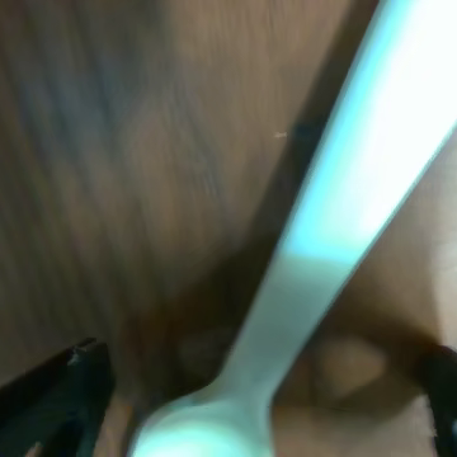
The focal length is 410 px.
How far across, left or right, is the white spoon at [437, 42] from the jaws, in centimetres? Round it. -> 3 centimetres right.
